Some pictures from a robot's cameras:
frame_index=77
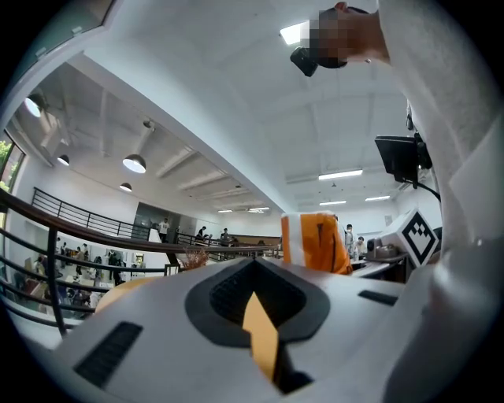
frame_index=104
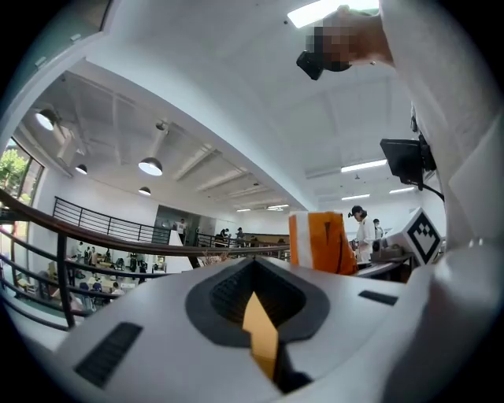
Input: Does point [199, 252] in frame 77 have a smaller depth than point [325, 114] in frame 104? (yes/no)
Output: Yes.
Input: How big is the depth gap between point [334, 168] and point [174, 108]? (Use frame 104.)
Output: About 2.51 m.
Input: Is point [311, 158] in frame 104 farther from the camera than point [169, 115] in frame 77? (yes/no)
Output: Yes.
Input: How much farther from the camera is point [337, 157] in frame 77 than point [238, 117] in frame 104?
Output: 1.50 m.
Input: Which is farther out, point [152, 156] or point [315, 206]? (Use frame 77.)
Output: Point [315, 206].
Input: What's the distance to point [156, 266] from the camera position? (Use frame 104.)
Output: About 3.63 m.
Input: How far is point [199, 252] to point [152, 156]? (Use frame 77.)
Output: About 4.28 m.
